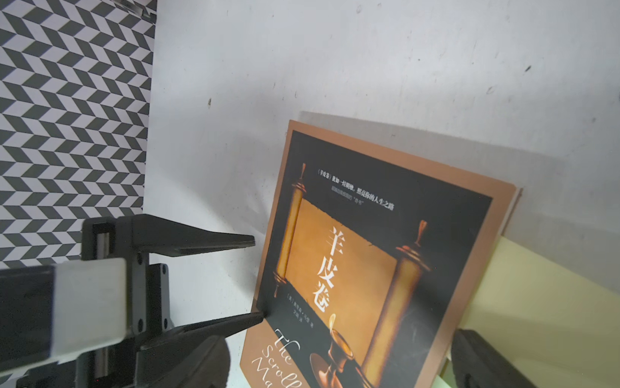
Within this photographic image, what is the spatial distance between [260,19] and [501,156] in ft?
0.766

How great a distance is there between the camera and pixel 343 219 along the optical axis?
150mm

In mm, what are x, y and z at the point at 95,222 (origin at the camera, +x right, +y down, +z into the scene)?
(-138, 17, 166)

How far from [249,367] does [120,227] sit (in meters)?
0.150

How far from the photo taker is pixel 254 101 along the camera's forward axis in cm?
24.3

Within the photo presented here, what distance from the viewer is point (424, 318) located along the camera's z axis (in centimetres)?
11.8

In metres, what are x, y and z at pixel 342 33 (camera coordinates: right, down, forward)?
(0.022, -0.099, 0.167)

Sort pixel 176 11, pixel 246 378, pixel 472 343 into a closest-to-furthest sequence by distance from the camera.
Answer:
pixel 472 343, pixel 246 378, pixel 176 11

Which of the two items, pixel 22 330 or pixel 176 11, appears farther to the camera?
pixel 176 11

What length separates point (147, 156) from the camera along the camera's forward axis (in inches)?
21.67

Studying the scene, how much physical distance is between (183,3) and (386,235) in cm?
47.2

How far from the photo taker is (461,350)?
80mm

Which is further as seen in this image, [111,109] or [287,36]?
[111,109]

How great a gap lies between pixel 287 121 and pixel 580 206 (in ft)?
0.571

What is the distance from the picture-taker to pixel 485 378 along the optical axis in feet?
0.222

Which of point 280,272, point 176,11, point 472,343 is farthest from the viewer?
point 176,11

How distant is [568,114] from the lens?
8.9 cm

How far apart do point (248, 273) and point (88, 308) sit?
14.5 cm

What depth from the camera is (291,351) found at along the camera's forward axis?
0.183 meters

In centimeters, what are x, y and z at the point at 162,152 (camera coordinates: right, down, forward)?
(-26.9, -7.0, 47.0)

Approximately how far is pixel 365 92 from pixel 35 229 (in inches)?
26.74

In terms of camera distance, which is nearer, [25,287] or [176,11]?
[25,287]

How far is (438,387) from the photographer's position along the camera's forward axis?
0.379 ft
